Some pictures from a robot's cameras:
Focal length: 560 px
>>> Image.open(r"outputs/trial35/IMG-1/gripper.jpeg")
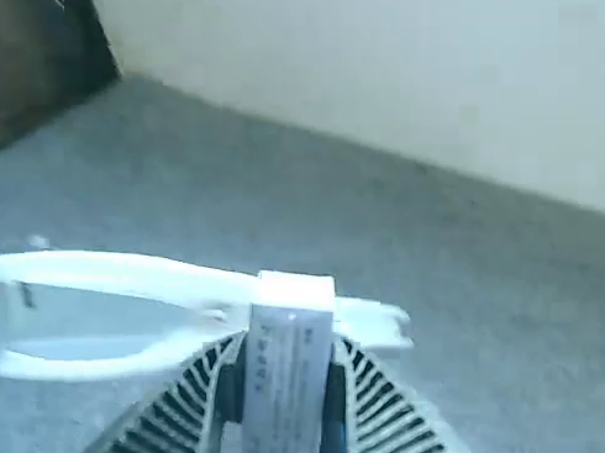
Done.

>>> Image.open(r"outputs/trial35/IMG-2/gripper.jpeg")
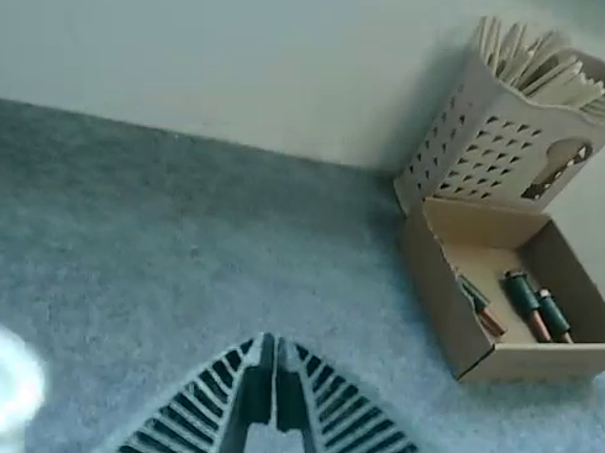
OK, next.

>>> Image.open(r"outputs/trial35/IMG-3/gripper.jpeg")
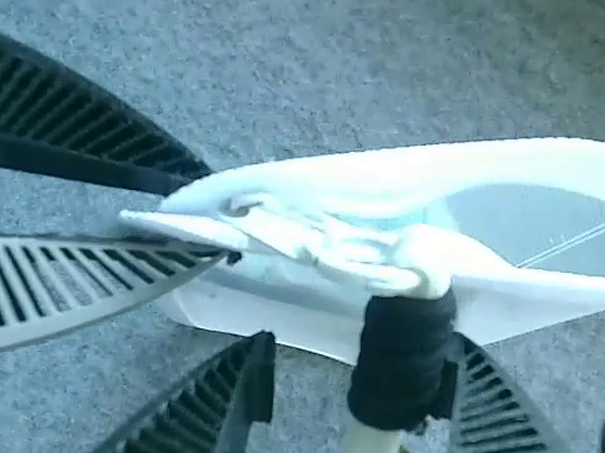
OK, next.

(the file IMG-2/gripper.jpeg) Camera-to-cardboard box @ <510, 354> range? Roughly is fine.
18 inches
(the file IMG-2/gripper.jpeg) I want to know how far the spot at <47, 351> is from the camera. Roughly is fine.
14 inches
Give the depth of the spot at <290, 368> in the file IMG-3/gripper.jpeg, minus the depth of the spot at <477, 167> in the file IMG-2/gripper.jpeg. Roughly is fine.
-11 inches
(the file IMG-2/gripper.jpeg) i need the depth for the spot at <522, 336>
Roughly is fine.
22 inches
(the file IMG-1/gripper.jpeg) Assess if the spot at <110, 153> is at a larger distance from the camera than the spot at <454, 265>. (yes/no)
Yes
